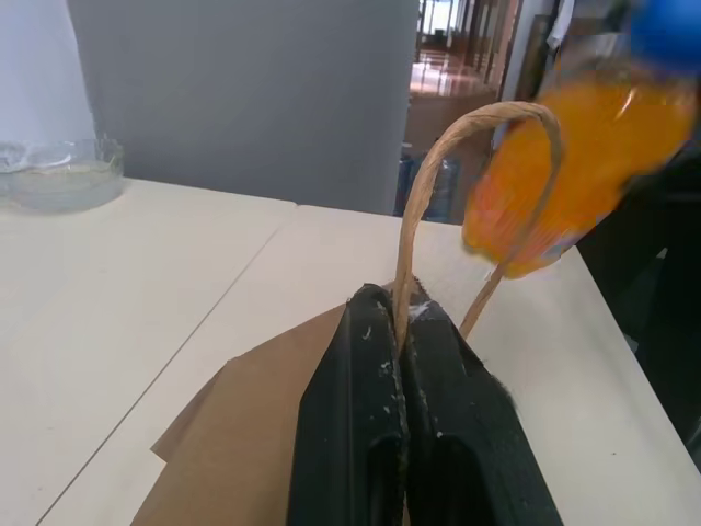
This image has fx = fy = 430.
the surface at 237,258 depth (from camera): 50.1 cm
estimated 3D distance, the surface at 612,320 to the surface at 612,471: 19.1 cm
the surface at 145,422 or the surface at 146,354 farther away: The surface at 146,354
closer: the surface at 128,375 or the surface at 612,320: The surface at 128,375
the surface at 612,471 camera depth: 28.6 cm
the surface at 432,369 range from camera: 6.5 cm
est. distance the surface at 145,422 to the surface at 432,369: 29.7 cm
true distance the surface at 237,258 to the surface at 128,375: 19.6 cm
